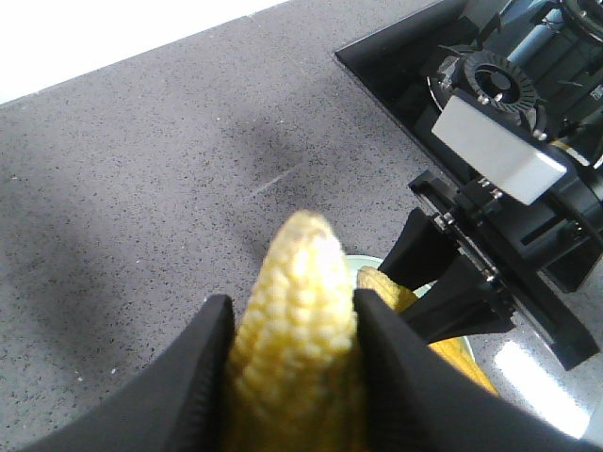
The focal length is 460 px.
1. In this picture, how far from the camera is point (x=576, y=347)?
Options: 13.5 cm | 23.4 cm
23.4 cm
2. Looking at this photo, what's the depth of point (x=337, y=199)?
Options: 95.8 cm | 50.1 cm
50.1 cm
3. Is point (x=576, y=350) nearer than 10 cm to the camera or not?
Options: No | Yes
No
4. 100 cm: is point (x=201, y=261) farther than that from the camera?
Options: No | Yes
No
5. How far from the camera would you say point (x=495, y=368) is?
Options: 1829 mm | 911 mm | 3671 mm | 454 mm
454 mm
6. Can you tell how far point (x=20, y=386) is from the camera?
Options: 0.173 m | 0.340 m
0.340 m
